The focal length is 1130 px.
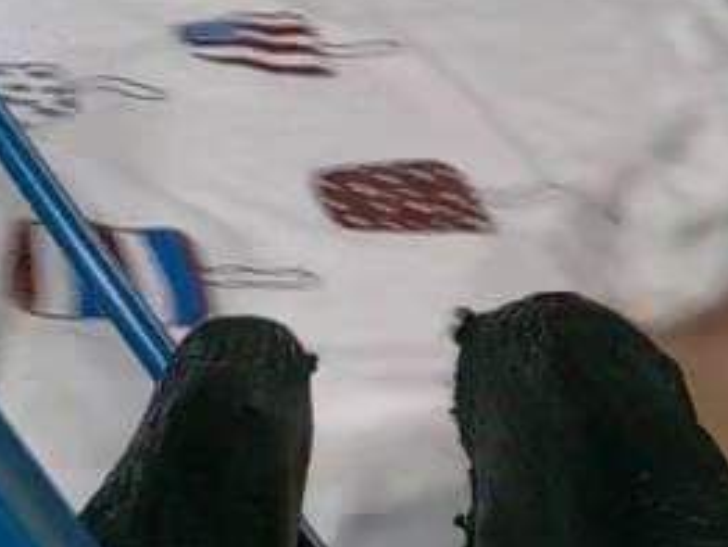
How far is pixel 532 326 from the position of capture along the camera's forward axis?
0.309 ft

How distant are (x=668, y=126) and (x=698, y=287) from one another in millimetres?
98

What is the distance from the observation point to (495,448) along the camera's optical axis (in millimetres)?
94

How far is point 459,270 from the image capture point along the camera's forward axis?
0.32m

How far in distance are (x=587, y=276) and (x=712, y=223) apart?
5.3cm

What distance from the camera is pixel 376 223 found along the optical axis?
0.33 meters

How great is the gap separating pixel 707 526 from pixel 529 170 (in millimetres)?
310

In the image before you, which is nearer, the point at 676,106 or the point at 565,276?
the point at 565,276

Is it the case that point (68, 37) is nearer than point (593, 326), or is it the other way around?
point (593, 326)

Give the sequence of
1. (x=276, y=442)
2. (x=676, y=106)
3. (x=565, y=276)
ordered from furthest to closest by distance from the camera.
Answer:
1. (x=676, y=106)
2. (x=565, y=276)
3. (x=276, y=442)

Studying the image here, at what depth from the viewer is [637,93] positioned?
0.43 m

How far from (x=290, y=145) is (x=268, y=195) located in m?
0.03

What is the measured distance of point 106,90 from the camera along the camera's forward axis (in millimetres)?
341

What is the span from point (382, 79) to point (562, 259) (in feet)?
0.32

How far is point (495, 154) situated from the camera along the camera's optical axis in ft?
1.23

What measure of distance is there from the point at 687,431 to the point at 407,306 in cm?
22.8

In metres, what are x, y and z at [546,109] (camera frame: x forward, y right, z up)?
(0.406, 0.065, 0.059)

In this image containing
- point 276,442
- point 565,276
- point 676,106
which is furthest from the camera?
point 676,106

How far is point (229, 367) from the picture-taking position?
92 millimetres

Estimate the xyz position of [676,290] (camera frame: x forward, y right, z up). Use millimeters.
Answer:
(334, 91, -5)

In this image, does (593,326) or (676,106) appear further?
(676,106)

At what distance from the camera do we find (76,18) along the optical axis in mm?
369

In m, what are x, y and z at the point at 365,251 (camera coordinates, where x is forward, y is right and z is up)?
(0.318, 0.000, 0.006)
